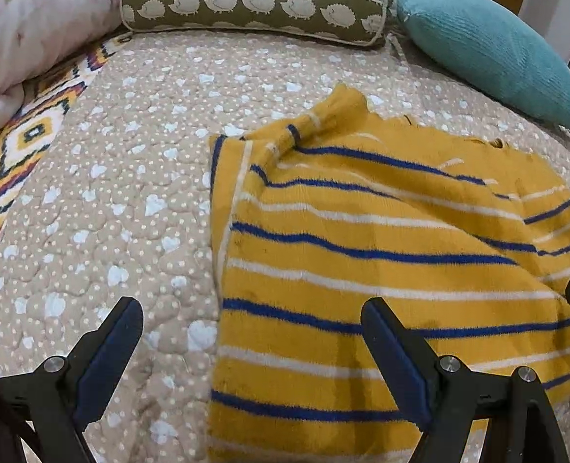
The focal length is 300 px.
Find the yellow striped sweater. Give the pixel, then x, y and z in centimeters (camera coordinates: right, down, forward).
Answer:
[378, 257], at (5.0, 1.4, 15.7)

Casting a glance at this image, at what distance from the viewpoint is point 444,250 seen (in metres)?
0.156

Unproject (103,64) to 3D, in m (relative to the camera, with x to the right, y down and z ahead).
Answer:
(-0.246, -0.231, 0.317)

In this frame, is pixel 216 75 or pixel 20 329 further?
pixel 216 75

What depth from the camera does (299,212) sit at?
6.56 inches

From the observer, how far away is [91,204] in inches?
7.36

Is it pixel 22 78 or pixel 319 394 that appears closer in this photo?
pixel 319 394

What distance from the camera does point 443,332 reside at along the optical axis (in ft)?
0.458

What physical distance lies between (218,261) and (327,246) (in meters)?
0.059

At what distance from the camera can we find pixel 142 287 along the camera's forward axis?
0.532ft

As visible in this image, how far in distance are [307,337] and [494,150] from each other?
0.259 m

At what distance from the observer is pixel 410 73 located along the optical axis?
346 mm

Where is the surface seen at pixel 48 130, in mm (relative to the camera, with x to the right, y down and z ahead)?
(-247, -105, 234)

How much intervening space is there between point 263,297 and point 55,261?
14.3 cm

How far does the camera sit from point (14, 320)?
0.130 metres

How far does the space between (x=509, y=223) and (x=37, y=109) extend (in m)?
0.481

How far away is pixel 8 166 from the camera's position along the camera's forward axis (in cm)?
20.0

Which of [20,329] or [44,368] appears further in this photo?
[20,329]
